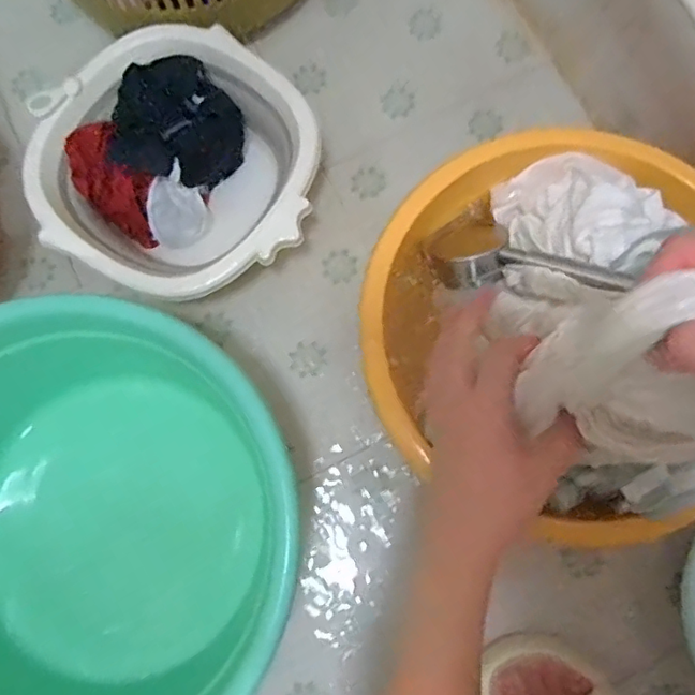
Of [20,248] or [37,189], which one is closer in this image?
[37,189]

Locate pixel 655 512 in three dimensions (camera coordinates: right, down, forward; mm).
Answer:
(233, 125, 454)

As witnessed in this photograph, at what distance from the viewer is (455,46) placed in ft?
2.448

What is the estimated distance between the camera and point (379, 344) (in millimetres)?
498

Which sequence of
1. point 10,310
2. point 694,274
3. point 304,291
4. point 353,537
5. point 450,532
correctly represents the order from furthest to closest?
point 304,291 → point 353,537 → point 10,310 → point 450,532 → point 694,274

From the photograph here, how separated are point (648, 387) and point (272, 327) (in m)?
0.438

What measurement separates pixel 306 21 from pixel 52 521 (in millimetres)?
630

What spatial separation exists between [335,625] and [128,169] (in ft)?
1.654

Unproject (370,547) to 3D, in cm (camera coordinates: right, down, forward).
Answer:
(2.3, 19.7, 59.0)

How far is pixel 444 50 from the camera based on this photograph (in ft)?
2.446

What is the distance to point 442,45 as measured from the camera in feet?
2.445

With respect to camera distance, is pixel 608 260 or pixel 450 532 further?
pixel 608 260

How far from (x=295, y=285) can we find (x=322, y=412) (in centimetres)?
14.1

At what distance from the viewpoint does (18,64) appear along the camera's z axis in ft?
2.353

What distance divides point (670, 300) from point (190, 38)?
551 mm

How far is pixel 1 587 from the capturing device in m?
0.572

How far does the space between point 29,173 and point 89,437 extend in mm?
276

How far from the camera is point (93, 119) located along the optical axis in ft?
2.060

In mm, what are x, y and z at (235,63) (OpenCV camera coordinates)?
(-115, -290, 614)

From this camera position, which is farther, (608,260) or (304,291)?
(304,291)

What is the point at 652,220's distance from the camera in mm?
505

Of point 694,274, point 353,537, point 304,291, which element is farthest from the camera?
point 304,291

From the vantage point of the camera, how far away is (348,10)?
727 mm
